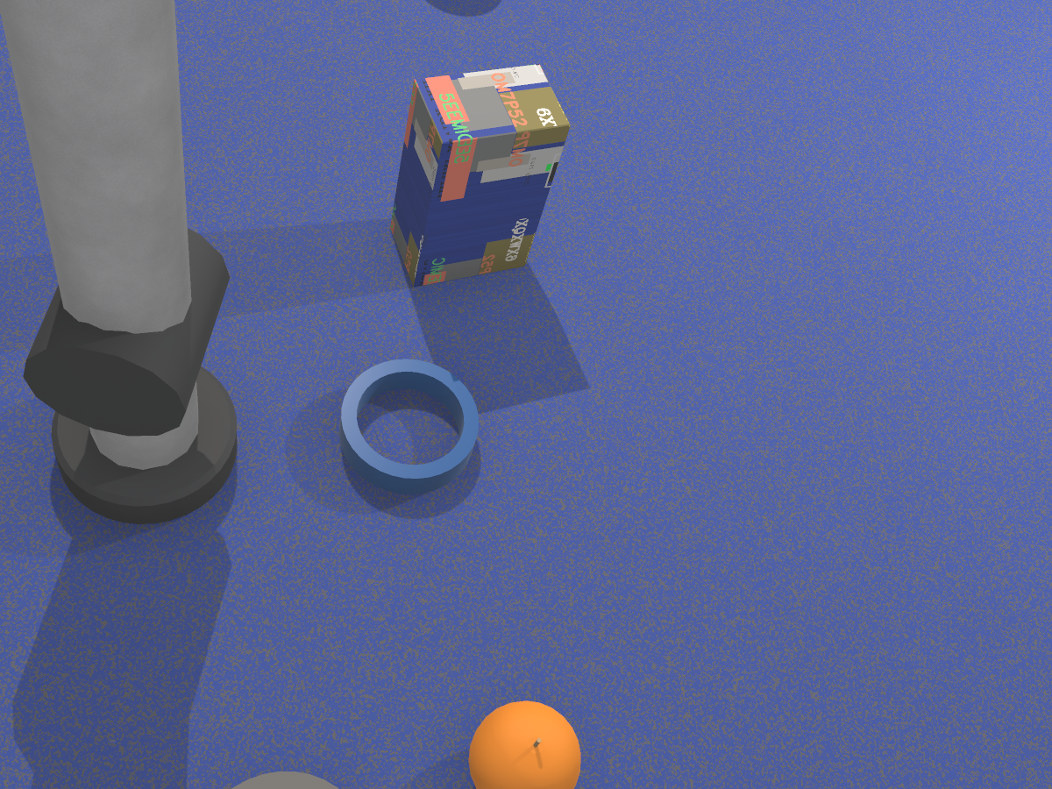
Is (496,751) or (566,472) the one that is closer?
(496,751)

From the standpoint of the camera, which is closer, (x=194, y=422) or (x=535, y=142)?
(x=194, y=422)

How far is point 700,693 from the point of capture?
793 mm

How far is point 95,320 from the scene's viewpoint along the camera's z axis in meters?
0.620

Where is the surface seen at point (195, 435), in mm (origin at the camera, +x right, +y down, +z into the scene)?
(-218, 27, 777)

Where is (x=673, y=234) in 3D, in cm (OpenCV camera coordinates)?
(12.6, -13.6, 100.3)

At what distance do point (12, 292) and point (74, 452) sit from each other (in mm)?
164

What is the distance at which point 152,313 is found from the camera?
0.623 metres

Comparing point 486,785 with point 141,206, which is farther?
point 486,785

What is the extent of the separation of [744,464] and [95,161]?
542mm

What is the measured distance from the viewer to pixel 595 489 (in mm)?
858

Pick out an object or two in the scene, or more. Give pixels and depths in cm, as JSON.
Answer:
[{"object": "box", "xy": [475, 172], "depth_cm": 82.4}]

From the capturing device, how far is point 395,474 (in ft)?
2.642

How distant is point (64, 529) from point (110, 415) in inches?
5.22

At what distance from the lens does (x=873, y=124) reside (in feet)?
3.702

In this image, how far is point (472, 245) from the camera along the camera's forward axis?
900 millimetres

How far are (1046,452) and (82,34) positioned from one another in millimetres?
803

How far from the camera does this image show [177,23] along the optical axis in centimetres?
101.6
